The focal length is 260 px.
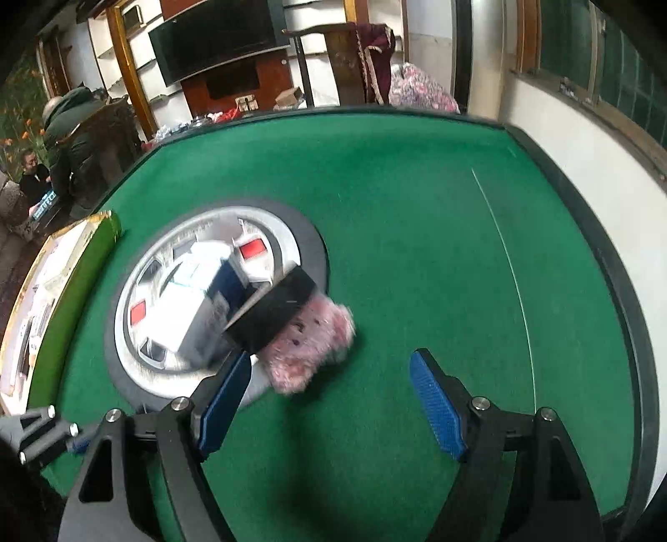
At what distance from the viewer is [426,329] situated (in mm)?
149

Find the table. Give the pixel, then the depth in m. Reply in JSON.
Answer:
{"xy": [410, 243], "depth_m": 0.192}

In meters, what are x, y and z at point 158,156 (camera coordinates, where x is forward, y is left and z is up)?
(0.444, 0.396, 0.289)

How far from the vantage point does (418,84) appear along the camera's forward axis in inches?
41.09

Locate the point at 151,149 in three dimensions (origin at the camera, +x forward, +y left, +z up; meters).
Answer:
(0.482, 0.464, 0.344)

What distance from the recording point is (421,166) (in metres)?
0.26

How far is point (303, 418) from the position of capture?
0.415 feet

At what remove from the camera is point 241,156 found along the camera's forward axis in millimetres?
333

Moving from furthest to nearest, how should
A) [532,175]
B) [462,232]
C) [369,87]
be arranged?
[369,87] → [532,175] → [462,232]

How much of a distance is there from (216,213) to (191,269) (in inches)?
4.77

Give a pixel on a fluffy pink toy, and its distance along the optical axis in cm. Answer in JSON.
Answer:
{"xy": [311, 350], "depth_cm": 12.8}

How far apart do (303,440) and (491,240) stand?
0.20 m

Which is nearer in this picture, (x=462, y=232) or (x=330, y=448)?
(x=330, y=448)

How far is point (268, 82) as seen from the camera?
1570 millimetres

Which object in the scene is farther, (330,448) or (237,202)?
(237,202)

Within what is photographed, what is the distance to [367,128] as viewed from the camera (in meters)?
0.34

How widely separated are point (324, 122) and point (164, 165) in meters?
0.32

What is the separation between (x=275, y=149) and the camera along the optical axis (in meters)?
0.33

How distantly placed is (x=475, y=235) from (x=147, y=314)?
0.942 feet
